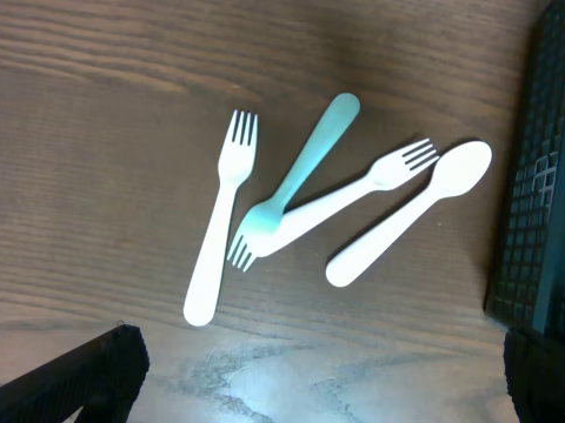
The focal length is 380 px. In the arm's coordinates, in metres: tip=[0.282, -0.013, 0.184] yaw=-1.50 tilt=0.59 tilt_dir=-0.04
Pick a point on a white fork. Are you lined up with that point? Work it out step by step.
White fork: at (240, 142)
Spot straight below the gripper: (299, 288)
Offset right in the picture ≈ -0.047 m
Offset up in the picture ≈ 0.112 m
Picture right, in the arm's axes = (cos(yaw), sin(yaw)) = (cos(-1.50), sin(-1.50)) = (0.071, -0.997)
Picture up, in the arm's axes = (-sin(yaw), cos(yaw)) = (0.997, 0.071)
Move = offset right × picture right + offset up × picture up = -0.047 × (0.071, -0.997) + 0.112 × (0.997, 0.071) = (0.108, 0.055) m
New position = tip + move = (0.282, -0.013) + (0.108, 0.055) = (0.390, 0.042) m
Length of the move = √(0.108² + 0.055²) = 0.121 m
Lined up (within 0.02 m)? 0.121 ≥ 0.02, so no
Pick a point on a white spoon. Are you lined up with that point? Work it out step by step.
White spoon: at (463, 165)
Spot straight below the gripper: (299, 288)
Offset right in the picture ≈ 0.126 m
Offset up in the picture ≈ 0.097 m
Picture right, in the arm's axes = (cos(yaw), sin(yaw)) = (cos(-1.50), sin(-1.50)) = (0.071, -0.997)
Picture up, in the arm's axes = (-sin(yaw), cos(yaw)) = (0.997, 0.071)
Move = offset right × picture right + offset up × picture up = 0.126 × (0.071, -0.997) + 0.097 × (0.997, 0.071) = (0.106, -0.119) m
New position = tip + move = (0.282, -0.013) + (0.106, -0.119) = (0.388, -0.132) m
Length of the move = √(0.106² + (-0.119)²) = 0.159 m
Lined up (within 0.02 m)? 0.159 ≥ 0.02, so no
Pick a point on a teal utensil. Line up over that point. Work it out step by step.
Teal utensil: at (261, 222)
Spot straight below the gripper: (299, 288)
Offset right in the picture ≈ -0.030 m
Offset up in the picture ≈ 0.049 m
Picture right, in the arm's axes = (cos(yaw), sin(yaw)) = (cos(-1.50), sin(-1.50)) = (0.071, -0.997)
Picture up, in the arm's axes = (-sin(yaw), cos(yaw)) = (0.997, 0.071)
Move = offset right × picture right + offset up × picture up = -0.030 × (0.071, -0.997) + 0.049 × (0.997, 0.071) = (0.047, 0.033) m
New position = tip + move = (0.282, -0.013) + (0.047, 0.033) = (0.329, 0.020) m
Length of the move = √(0.047² + 0.033²) = 0.057 m
Lined up already (within 0.02 m)? 0.057 ≥ 0.02, so no
